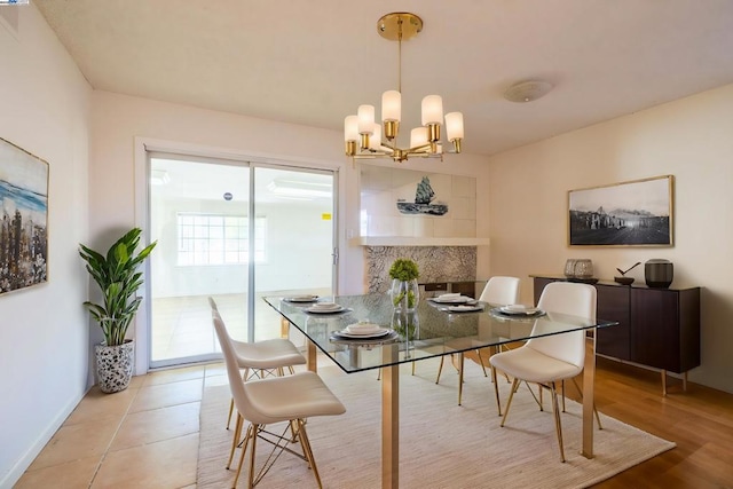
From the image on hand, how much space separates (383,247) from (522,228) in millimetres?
1846

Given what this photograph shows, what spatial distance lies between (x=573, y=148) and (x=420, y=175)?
1737mm

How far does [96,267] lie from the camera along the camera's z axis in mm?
2660

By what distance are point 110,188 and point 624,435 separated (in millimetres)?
4207

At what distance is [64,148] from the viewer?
239 cm

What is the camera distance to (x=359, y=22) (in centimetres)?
203

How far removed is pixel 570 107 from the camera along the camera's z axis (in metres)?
3.21

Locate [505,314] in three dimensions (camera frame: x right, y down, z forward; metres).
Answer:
(0.84, 0.42, 2.11)

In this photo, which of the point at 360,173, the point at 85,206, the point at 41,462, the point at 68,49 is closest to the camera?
the point at 41,462

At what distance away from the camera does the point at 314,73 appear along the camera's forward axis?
8.68 feet

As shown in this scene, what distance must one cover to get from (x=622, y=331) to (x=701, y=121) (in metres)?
1.86

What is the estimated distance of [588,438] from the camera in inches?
74.2

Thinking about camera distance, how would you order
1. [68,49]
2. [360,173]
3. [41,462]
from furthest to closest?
1. [360,173]
2. [68,49]
3. [41,462]

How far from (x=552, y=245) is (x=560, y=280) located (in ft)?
2.38

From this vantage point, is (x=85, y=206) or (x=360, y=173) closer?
(x=85, y=206)

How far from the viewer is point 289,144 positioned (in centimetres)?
375

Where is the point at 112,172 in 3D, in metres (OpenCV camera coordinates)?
(-2.20, -0.62, 3.02)

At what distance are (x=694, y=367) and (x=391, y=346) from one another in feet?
9.69

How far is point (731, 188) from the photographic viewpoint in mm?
2725

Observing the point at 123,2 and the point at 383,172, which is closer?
the point at 123,2

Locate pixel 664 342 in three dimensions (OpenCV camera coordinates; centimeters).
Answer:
(236, 78, 276)

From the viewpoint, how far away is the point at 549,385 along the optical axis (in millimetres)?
1991

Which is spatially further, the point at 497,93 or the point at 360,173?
the point at 360,173
